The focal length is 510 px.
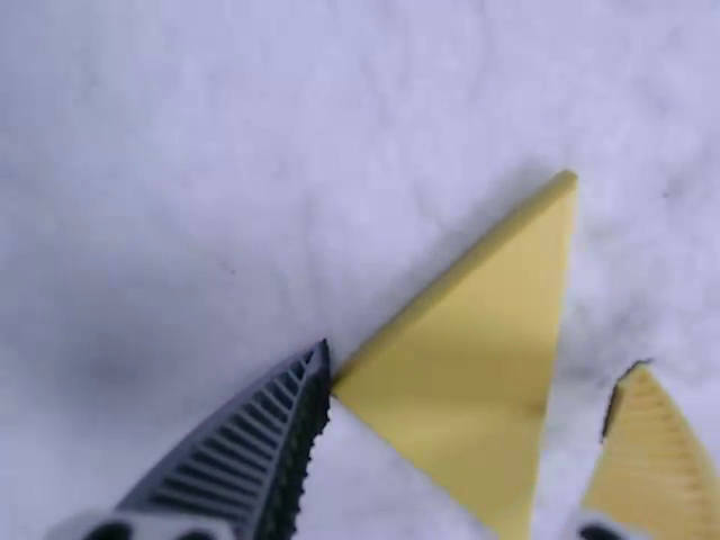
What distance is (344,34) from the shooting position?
0.314 feet

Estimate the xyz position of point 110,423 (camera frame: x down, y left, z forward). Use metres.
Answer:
(0.038, 0.062, 0.128)

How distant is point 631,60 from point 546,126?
0.75 inches

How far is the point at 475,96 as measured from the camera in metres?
0.10

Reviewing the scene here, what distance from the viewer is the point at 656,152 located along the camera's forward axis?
10.3 cm

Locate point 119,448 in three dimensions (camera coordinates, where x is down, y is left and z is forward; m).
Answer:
(0.045, 0.061, 0.130)

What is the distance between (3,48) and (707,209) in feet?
0.47

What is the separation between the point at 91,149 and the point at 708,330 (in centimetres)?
14.0

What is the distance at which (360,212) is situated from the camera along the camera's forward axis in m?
0.11

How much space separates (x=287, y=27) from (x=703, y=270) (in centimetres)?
10.1

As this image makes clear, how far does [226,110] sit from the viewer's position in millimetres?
101

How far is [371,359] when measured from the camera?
4.43 inches

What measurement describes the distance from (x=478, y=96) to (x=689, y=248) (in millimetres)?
57

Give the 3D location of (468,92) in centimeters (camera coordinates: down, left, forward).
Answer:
(-3.5, -2.1, 9.9)

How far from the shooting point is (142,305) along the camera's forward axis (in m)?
0.12

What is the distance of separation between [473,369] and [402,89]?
6.1cm

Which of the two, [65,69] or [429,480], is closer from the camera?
[65,69]

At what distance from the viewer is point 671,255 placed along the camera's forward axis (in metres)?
0.11

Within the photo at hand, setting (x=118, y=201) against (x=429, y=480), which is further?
(x=429, y=480)

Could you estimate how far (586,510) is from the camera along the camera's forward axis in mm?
79
